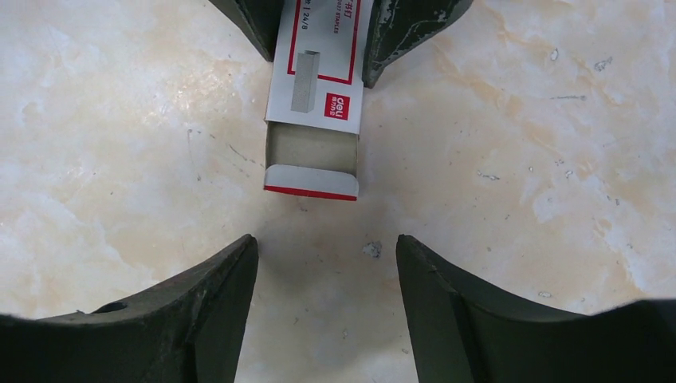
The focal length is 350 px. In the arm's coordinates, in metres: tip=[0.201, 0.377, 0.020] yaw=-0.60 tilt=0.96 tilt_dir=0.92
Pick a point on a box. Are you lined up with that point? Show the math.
Box: at (313, 116)
Going straight down, the gripper lands at: (328, 240)
Offset right in the picture ≈ -0.008 m
Offset up in the picture ≈ 0.052 m
Picture right, in the arm's axes = (cos(yaw), sin(yaw)) = (cos(-0.60), sin(-0.60)) = (0.825, -0.565)
Picture up, in the arm's axes = (-sin(yaw), cos(yaw)) = (0.565, 0.825)
Move = offset right × picture right + offset up × picture up = -0.008 × (0.825, -0.565) + 0.052 × (0.565, 0.825) = (0.023, 0.047) m
New position = tip + move = (0.201, 0.377) + (0.023, 0.047) = (0.224, 0.424) m
Distance to move = √(0.023² + 0.047²) = 0.052 m
Lined up (within 0.02 m)? 0.052 ≥ 0.02, so no
